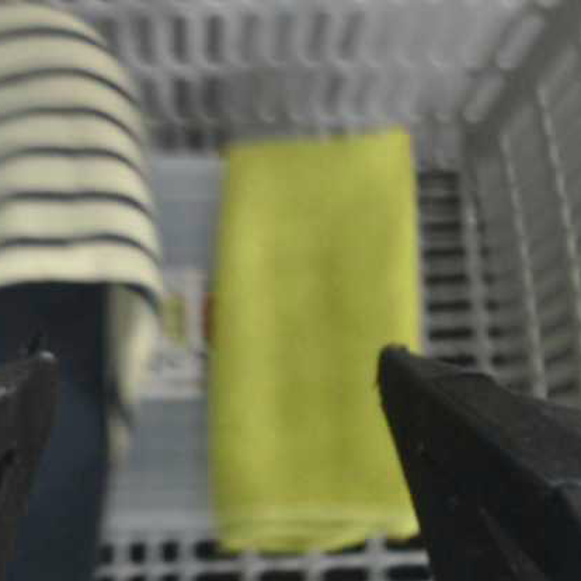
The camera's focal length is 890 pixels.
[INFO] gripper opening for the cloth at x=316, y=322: 7.7 cm
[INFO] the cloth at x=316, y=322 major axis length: 15.3 cm
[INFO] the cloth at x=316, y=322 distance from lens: 32.4 cm
